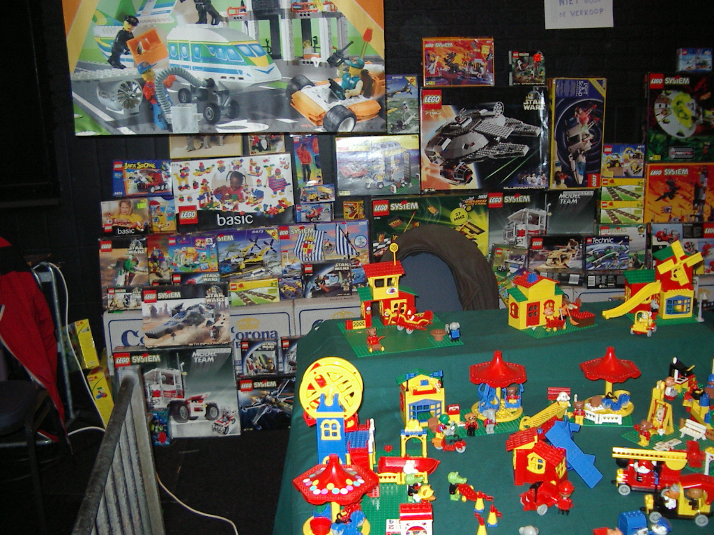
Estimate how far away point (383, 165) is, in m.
3.623
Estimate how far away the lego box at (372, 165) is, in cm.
365.3
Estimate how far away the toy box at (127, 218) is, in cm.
320.9
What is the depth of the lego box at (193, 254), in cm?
324.3
